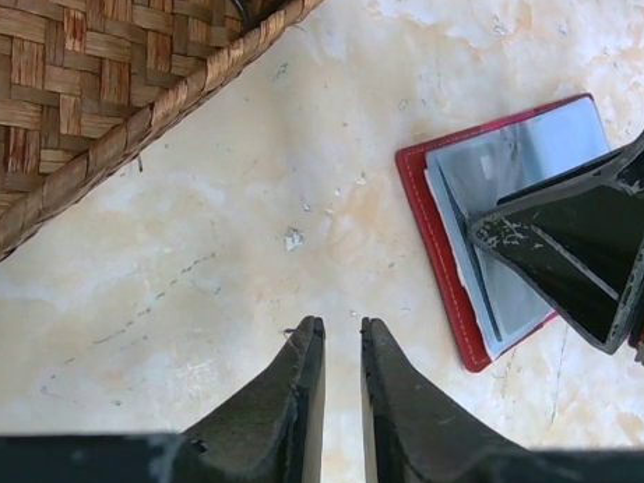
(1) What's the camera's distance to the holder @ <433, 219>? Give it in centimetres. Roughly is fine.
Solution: Approx. 26 cm.
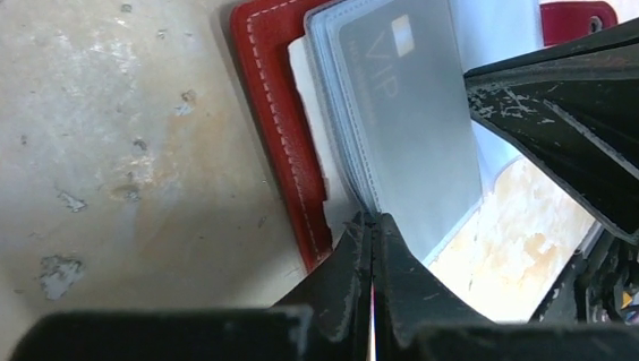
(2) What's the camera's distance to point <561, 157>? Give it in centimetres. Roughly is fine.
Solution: Approx. 16 cm.
